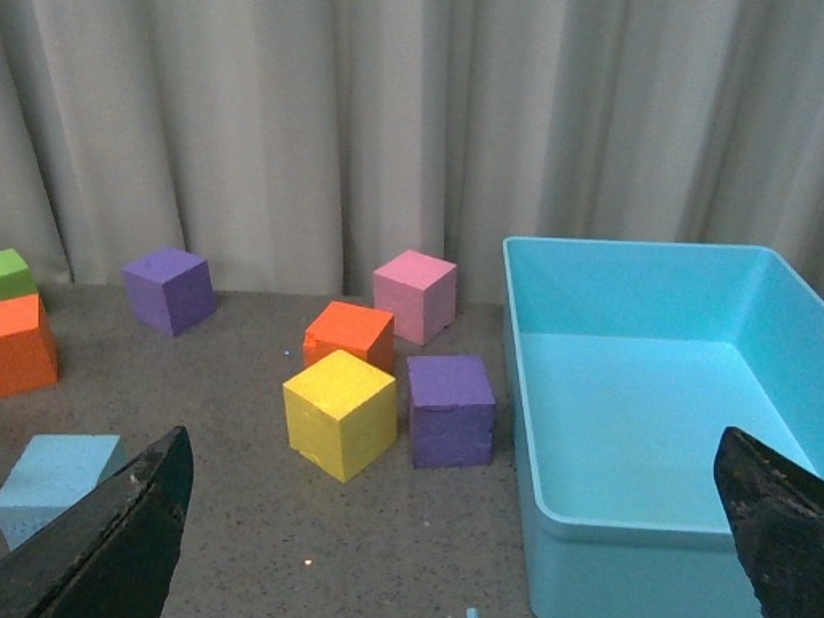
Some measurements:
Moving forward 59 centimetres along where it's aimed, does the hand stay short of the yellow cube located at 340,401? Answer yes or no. no
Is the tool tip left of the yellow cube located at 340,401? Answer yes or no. no
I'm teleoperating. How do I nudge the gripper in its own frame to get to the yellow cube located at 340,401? 4.2 centimetres to the left; 21.4 centimetres down; 27.5 centimetres forward
